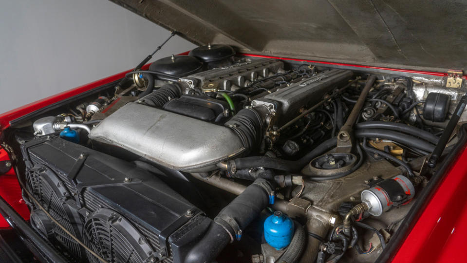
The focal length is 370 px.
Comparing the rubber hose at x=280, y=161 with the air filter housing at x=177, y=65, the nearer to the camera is the rubber hose.
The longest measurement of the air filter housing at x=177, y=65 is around 0.28 m.
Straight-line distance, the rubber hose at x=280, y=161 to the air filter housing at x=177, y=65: 0.93 m.
